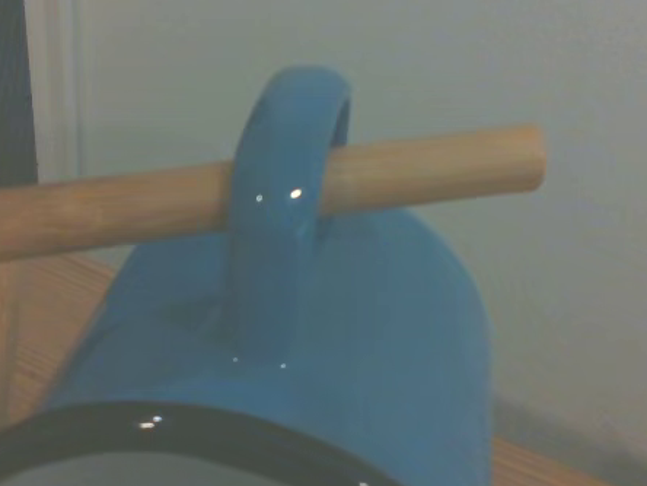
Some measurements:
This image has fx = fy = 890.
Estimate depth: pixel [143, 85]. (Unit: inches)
29.4
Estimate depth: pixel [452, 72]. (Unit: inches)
23.9
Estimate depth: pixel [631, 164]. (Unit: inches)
23.0
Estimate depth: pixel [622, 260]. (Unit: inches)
24.6
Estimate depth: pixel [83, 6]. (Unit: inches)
28.8
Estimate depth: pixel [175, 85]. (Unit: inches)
28.7
